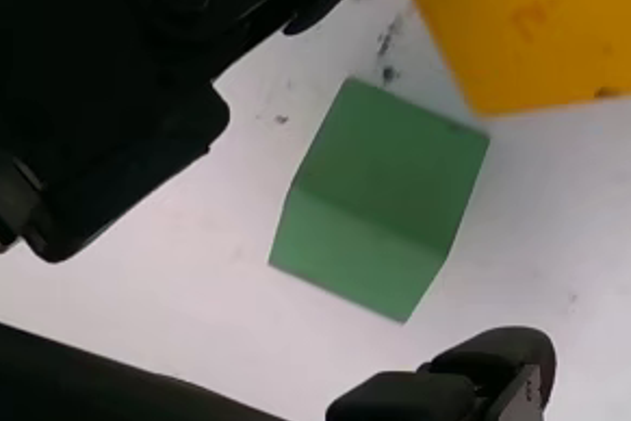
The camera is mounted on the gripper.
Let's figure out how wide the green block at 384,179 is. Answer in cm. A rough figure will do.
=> 5
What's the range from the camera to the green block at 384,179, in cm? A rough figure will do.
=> 25
